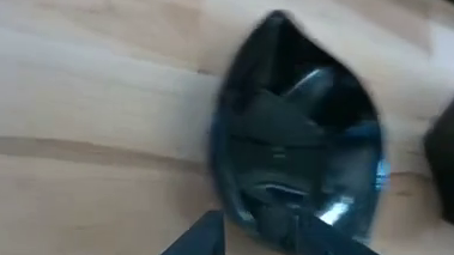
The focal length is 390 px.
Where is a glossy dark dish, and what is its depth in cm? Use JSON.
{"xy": [295, 151], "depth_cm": 15.9}
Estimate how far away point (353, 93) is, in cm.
16.8
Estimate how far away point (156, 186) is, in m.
0.149
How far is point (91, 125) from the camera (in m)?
0.141
